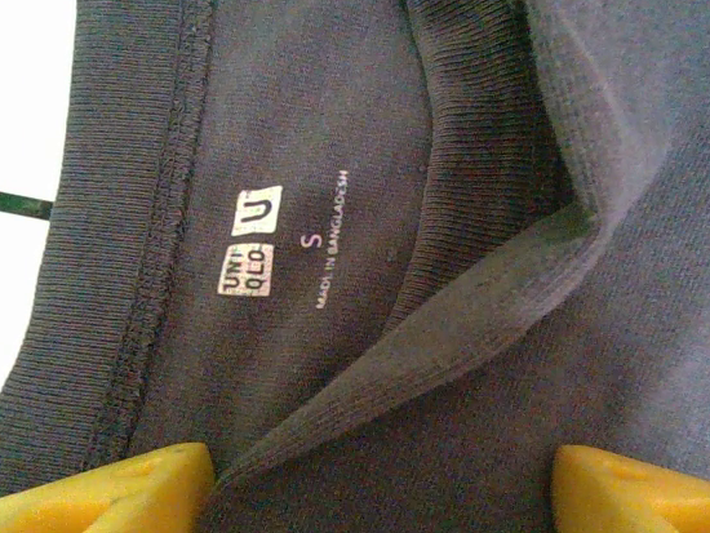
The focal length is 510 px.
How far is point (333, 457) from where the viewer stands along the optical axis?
91 mm

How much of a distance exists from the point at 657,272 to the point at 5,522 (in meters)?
0.111

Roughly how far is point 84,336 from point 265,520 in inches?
1.87

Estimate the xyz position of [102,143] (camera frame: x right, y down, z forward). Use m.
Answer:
(-0.050, -0.024, 0.103)

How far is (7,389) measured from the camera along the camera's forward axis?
9.5 cm

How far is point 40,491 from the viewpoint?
73 millimetres

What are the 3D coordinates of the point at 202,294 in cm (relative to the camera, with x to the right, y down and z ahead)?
(-2.9, 0.5, 9.8)

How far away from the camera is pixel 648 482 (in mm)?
73

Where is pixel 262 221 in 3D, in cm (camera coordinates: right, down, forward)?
(-1.8, -0.9, 9.9)

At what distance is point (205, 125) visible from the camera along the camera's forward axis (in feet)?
0.339

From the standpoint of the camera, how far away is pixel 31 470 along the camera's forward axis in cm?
9.1

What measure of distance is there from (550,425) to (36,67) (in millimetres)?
123

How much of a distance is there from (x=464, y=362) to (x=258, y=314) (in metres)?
0.039

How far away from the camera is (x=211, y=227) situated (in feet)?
0.330

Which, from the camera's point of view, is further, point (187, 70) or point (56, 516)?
point (187, 70)

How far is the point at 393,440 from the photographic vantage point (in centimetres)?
9.2

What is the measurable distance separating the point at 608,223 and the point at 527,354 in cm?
2.7

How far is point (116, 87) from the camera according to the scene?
105mm

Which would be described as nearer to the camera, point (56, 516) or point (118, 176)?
point (56, 516)

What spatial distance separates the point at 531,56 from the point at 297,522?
9.6cm
